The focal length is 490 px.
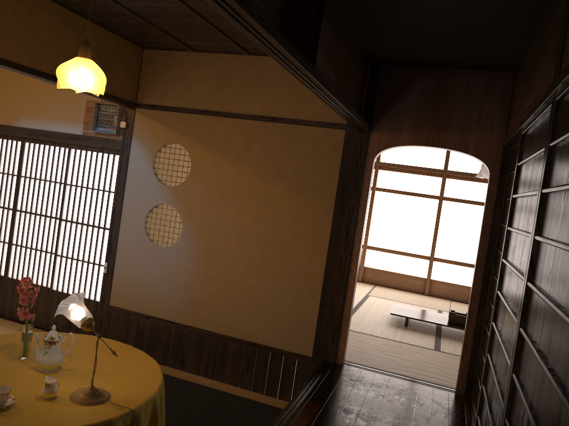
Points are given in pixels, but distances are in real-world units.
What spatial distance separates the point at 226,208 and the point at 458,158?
890cm

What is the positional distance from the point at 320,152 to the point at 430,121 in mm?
952

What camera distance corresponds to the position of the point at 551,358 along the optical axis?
1.52 metres

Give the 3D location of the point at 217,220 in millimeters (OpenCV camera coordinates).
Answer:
(-627, 204, 4609)

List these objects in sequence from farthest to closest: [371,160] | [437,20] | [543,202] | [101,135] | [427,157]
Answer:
[427,157] > [101,135] > [371,160] > [437,20] > [543,202]

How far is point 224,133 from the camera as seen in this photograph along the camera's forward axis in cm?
461

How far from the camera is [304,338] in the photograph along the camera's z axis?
432 cm

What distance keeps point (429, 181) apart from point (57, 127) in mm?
9124

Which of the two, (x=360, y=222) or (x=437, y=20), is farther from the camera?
(x=360, y=222)

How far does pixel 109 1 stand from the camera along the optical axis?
3.57 metres

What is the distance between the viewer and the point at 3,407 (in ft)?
7.32

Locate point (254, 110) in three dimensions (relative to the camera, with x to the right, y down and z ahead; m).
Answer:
(-0.27, -0.81, 4.51)

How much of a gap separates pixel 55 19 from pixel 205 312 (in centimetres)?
280

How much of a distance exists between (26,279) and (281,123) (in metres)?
2.43

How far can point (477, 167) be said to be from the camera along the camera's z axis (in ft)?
39.0

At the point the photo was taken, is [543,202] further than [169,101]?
No

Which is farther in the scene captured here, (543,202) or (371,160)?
(371,160)

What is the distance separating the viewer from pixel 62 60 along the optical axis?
155 inches

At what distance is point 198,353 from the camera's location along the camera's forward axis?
15.2ft

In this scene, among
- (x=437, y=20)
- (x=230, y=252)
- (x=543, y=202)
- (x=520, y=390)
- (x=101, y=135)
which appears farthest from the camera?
(x=101, y=135)

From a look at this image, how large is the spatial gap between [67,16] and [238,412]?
348 centimetres

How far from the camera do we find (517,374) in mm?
2017

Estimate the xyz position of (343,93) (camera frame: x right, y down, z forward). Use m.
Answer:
(0.41, -0.74, 3.47)
